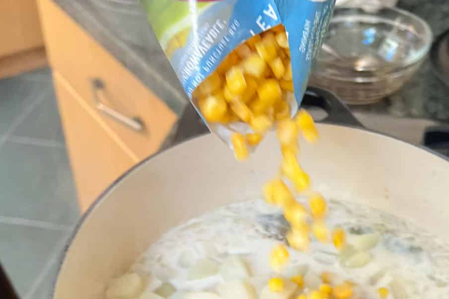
Question: How far does the camera sit from the surface at (x=361, y=272)? In centimeters, please. A rough figure will do.
Answer: approx. 87cm

Question: Work out how far the glass bowl is from the camera's viewpoint. In centimeters, please. A rough figure will do.
Answer: approx. 99cm

Question: Based on this photo, what's the distance between the surface at (x=205, y=1) and the glass bowl located at (x=370, y=54)? In centimeters, please. A rough figure will do.
Answer: approx. 39cm

